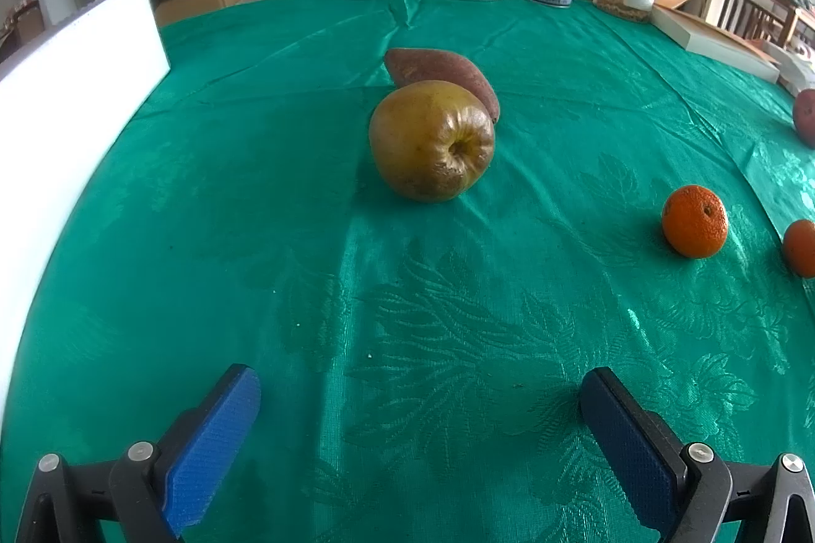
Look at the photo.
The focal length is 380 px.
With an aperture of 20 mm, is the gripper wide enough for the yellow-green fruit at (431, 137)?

Nope

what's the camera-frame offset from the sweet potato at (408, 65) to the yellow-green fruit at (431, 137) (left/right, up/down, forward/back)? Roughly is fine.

Right by 10 mm, down by 57 mm, back by 50 mm

